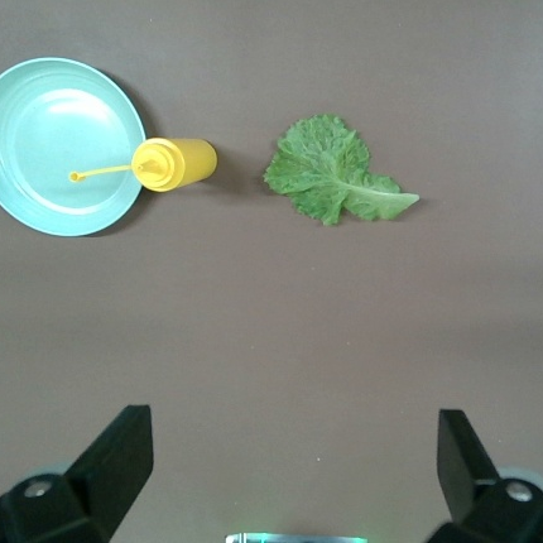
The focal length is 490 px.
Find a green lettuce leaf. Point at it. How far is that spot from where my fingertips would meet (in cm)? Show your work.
Where the fingertips would meet: pixel (299, 420), depth ≈ 16.4 cm
Green lettuce leaf: pixel (318, 167), depth ≈ 55.8 cm
Ahead = object depth - fingertip depth = 55.8 - 16.4 = 39.4 cm
Right of the fingertips ≈ -0.4 cm
Down from the fingertips ≈ -14.5 cm
Total distance = sqrt(ahead^2 + right^2 + down^2) = sqrt(39.4^2 + (-0.4)^2 + (-14.5)^2) = 42.0 cm
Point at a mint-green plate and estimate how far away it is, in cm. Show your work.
Position in the image: (54, 119)
Edge pixels: (51, 233), (64, 60)
Apparent span = sqrt((64 - 51)^2 + (233 - 60)^2) = 173 px
True span ≈ 20.0 cm
Depth = focal length * true span / apparent span = 490 * 20.0 / 173 = 56.6 cm
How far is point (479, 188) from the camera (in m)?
0.578
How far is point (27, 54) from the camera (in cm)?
55.5
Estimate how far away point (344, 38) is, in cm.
54.7
